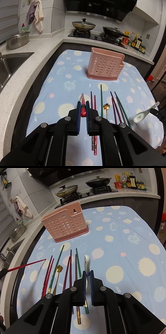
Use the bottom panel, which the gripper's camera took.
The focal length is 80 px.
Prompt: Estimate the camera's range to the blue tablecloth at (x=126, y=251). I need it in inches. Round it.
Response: 9

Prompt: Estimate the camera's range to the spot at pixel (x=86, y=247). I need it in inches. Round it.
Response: 12

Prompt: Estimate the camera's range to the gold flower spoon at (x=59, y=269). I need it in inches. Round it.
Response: 11

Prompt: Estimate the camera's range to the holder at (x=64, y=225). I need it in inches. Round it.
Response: 13

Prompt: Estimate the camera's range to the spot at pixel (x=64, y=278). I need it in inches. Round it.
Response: 10

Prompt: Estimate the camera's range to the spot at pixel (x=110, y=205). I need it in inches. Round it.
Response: 26

